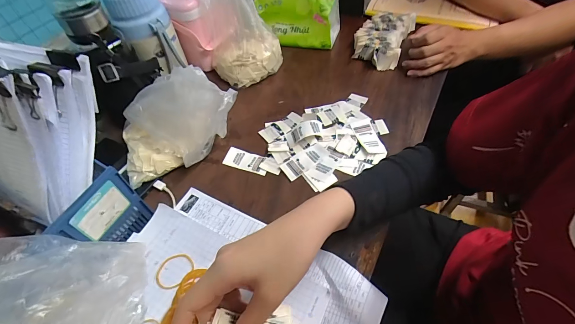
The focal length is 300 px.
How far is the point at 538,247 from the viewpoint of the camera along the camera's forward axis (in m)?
0.240

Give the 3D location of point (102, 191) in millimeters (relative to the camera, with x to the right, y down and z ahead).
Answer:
(-211, 34, 343)

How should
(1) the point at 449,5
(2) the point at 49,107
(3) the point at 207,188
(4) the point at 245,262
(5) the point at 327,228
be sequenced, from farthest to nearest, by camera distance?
(1) the point at 449,5
(3) the point at 207,188
(2) the point at 49,107
(5) the point at 327,228
(4) the point at 245,262

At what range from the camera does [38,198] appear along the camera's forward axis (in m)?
0.320

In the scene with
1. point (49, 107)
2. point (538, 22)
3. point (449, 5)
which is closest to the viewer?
point (49, 107)

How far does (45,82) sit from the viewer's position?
29.5 cm

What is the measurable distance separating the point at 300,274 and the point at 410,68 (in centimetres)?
49.1

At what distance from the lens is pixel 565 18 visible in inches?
21.52

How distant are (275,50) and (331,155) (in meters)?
0.278

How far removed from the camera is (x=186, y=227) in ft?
1.286

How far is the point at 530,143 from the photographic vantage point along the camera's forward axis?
0.264m

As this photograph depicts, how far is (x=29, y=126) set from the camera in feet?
0.929

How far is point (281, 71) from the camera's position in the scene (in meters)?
0.649

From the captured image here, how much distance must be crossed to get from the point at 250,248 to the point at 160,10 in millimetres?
482

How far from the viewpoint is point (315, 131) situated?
0.498m

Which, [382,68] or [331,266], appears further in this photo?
[382,68]

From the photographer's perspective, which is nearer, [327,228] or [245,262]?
[245,262]

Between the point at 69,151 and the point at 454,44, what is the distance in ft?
2.058

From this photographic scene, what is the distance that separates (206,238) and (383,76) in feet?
1.506

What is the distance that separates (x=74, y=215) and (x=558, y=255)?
43.9 cm

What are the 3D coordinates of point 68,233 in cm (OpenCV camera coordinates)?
(-23.2, 7.6, 31.9)

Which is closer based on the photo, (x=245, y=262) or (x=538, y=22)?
(x=245, y=262)

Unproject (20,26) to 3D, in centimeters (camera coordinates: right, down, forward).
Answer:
(-40.4, -20.4, 45.5)
